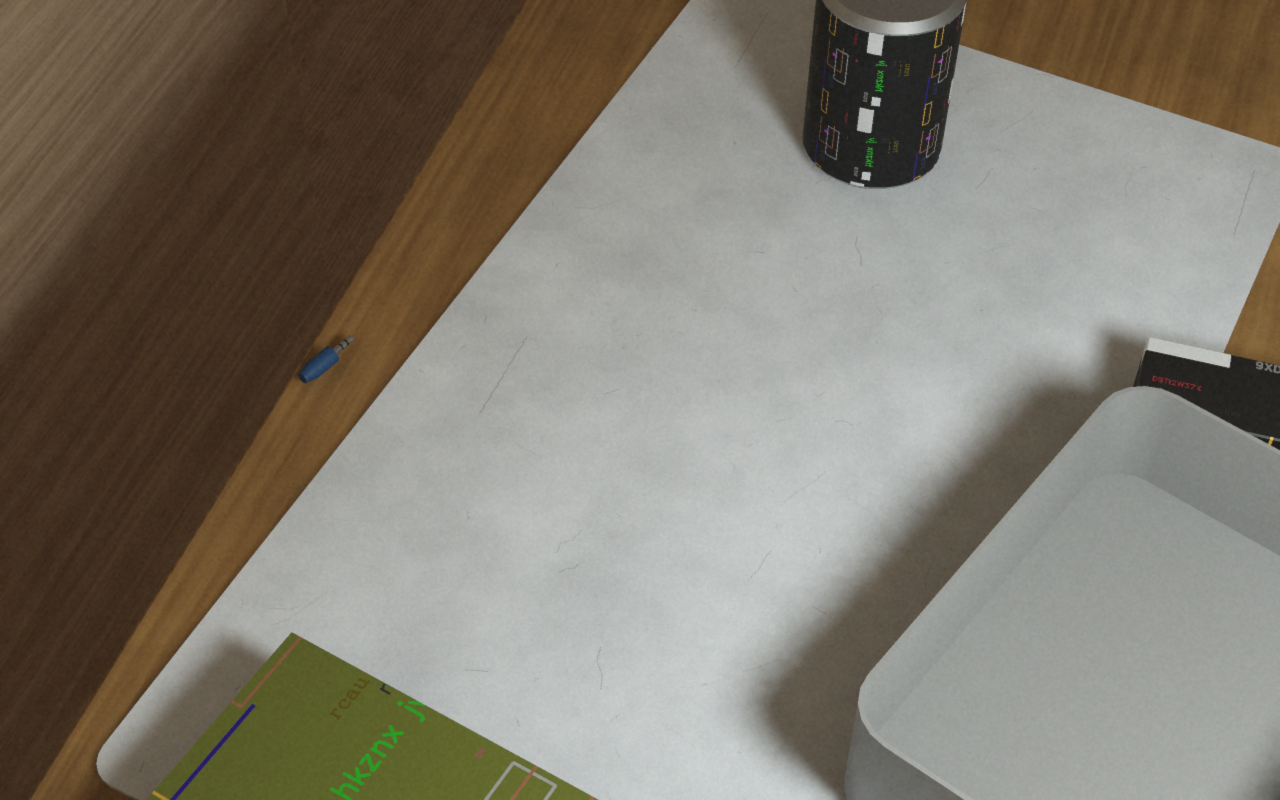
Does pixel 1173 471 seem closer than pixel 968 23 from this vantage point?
Yes

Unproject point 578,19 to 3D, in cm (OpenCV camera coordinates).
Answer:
(-3.5, -21.7, 115.5)

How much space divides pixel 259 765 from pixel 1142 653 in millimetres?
375

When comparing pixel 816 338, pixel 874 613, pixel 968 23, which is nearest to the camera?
pixel 874 613

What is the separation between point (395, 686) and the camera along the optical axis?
860 mm

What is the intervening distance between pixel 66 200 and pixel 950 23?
62.1 centimetres

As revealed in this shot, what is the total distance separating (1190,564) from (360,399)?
390 millimetres

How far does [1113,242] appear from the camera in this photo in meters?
1.040

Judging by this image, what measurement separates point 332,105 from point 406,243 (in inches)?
51.26

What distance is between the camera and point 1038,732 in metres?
0.846

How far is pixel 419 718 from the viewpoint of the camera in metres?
0.815

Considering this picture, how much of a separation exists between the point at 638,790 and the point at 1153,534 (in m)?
0.266

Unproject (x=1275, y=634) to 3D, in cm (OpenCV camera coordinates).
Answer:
(27.5, 10.2, 88.0)

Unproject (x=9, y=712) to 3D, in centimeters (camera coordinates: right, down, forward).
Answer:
(-44.5, 22.0, 143.2)

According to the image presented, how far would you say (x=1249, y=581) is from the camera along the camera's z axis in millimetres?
898

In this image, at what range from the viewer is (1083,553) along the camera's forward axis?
2.975ft

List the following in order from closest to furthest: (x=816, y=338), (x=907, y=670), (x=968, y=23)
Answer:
1. (x=907, y=670)
2. (x=816, y=338)
3. (x=968, y=23)

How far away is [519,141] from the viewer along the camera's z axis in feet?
3.567

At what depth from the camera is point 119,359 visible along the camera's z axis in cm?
145.0

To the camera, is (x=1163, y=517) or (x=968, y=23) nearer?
(x=1163, y=517)

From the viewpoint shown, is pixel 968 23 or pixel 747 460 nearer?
pixel 747 460

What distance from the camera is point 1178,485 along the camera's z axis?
3.026 ft

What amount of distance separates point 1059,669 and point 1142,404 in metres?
0.126
